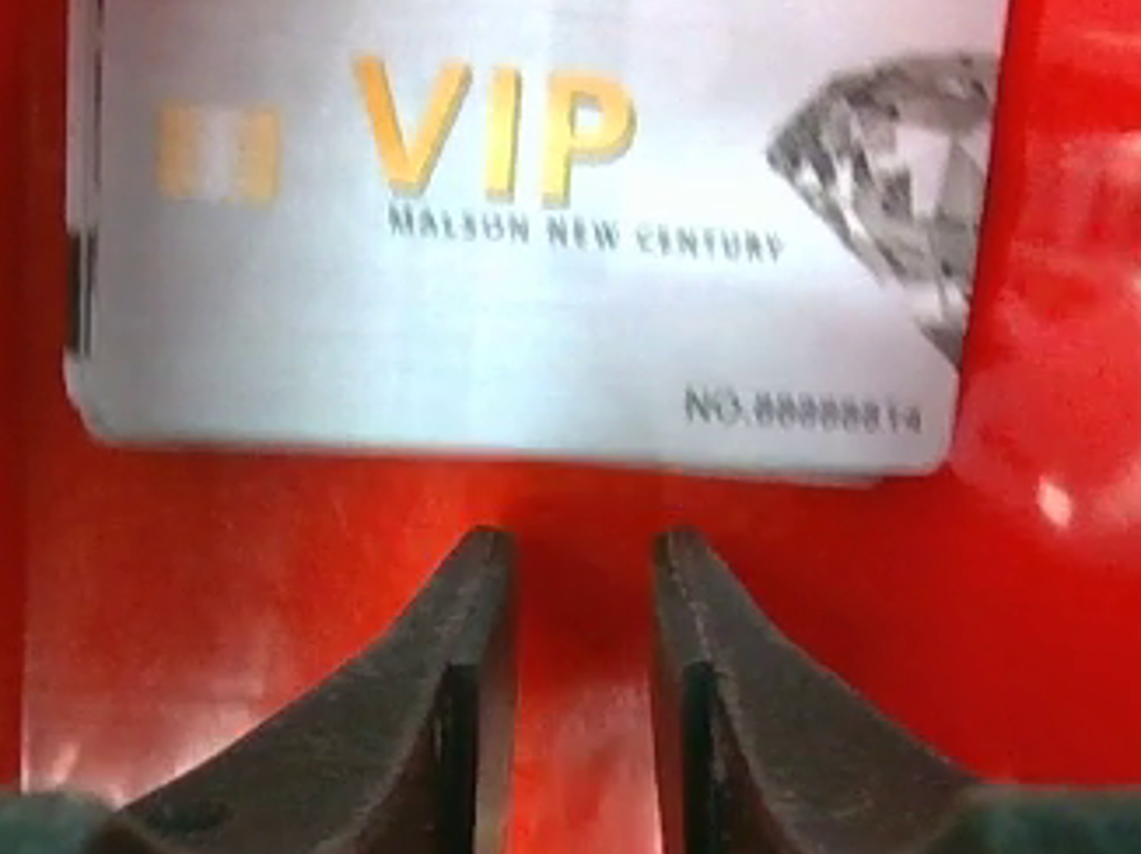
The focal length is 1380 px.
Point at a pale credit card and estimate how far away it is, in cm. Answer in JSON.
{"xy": [481, 166], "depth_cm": 13.1}
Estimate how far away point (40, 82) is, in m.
0.136
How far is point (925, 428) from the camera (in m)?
0.142
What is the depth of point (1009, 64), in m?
0.135
